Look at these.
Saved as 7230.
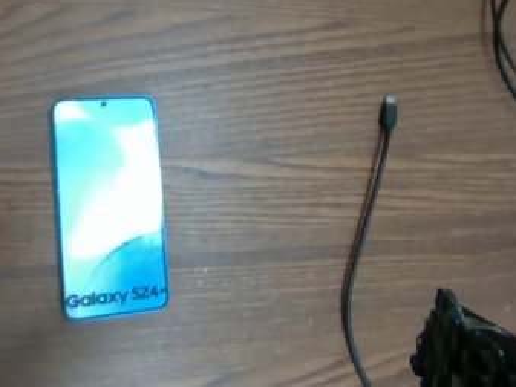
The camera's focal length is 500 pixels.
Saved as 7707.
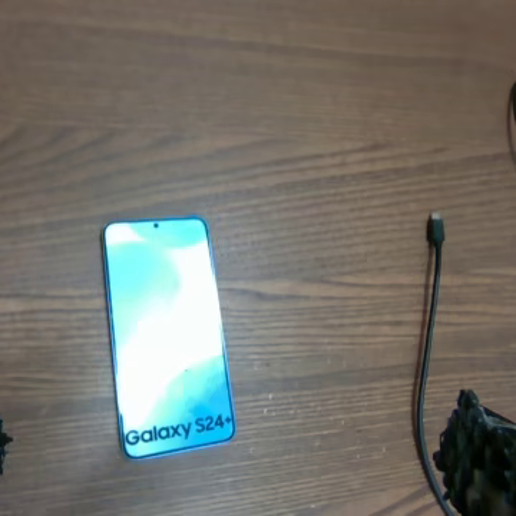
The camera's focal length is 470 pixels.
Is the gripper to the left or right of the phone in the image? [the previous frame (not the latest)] right
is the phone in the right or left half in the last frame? left
